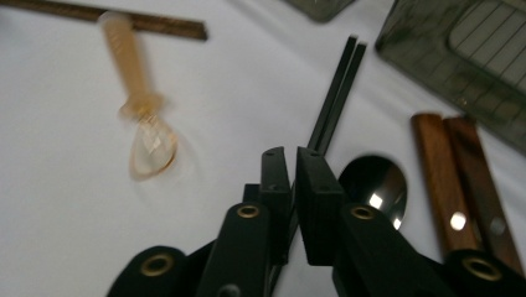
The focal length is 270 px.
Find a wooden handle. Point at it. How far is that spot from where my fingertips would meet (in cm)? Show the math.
Where the fingertips would meet: at (284, 169), depth ≈ 11.2 cm
Wooden handle: at (453, 223), depth ≈ 12.7 cm
Forward = object depth - fingertip depth = 12.7 - 11.2 = 1.5 cm
Right of the fingertips ≈ 8.2 cm
Down from the fingertips ≈ 2.7 cm
Straight-line distance = √(forward² + right² + down²) = √(1.5² + 8.2² + 2.7²) = 8.8 cm
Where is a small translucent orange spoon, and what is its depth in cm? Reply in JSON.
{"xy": [154, 149], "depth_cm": 15.6}
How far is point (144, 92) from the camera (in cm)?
16.2
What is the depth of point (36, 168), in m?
0.16
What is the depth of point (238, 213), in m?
0.07
